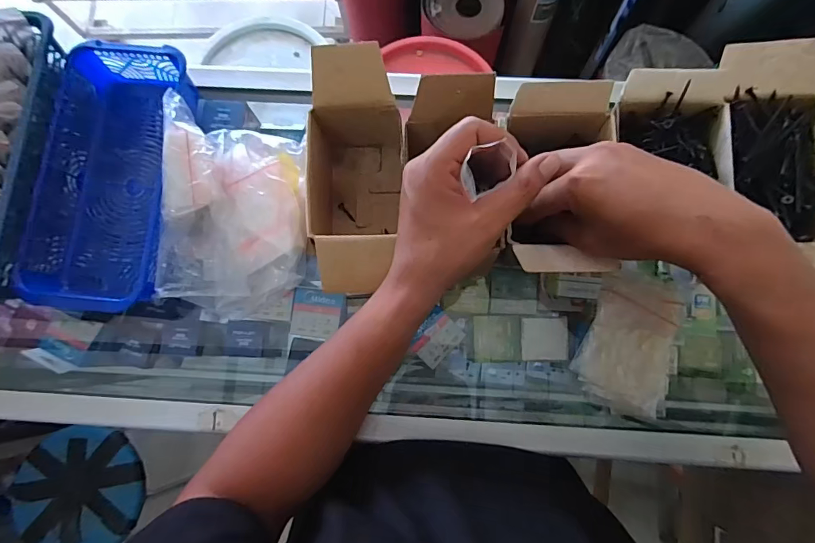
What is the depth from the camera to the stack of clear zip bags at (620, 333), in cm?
40.4
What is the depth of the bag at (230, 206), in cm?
41.6
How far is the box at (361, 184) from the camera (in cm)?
39.7
